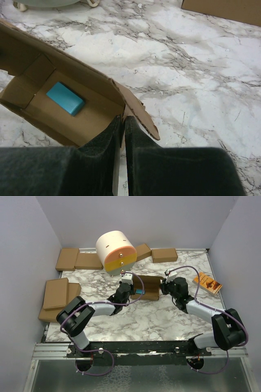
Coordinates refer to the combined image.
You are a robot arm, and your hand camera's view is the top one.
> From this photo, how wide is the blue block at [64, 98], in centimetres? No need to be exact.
approx. 3 centimetres
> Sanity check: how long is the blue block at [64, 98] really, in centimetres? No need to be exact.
approx. 6 centimetres
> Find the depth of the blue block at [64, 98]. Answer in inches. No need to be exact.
approx. 10 inches
